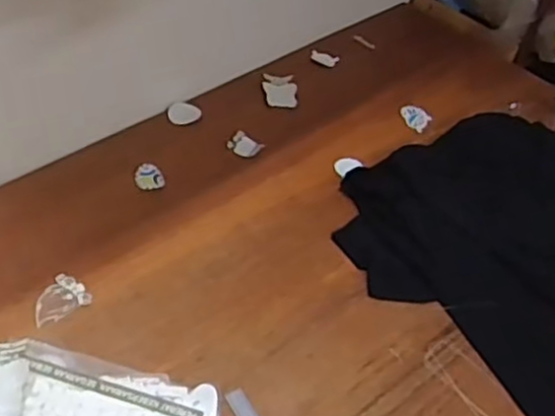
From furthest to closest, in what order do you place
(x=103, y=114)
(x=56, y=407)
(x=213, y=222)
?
(x=103, y=114) → (x=213, y=222) → (x=56, y=407)

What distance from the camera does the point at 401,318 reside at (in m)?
1.064

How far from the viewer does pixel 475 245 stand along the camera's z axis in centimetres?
109.5

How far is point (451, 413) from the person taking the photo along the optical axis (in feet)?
3.178

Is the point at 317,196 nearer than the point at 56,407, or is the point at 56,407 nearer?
the point at 56,407

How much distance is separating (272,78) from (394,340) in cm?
62.9

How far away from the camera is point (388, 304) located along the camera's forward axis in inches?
42.54

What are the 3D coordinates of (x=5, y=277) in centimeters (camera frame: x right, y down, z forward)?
(-39.7, 10.0, 99.4)

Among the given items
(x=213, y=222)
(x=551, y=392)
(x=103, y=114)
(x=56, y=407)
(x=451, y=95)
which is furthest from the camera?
(x=451, y=95)

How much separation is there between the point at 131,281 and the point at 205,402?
22.3 centimetres

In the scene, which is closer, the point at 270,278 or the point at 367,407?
the point at 367,407

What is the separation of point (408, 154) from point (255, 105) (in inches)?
12.90

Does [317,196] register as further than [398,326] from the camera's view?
Yes

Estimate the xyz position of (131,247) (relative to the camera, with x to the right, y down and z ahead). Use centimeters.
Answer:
(-22.8, 6.1, 106.7)

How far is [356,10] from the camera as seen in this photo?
1.753 metres

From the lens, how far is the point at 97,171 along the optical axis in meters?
1.178

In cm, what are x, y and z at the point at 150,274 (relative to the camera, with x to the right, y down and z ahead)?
(-19.2, 9.8, 103.5)

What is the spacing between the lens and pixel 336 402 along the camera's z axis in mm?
949

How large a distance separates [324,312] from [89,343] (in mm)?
343

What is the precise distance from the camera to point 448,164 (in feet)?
3.905

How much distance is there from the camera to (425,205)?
1.150 m

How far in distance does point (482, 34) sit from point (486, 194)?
2.040 ft

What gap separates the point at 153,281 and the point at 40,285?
16.1 cm
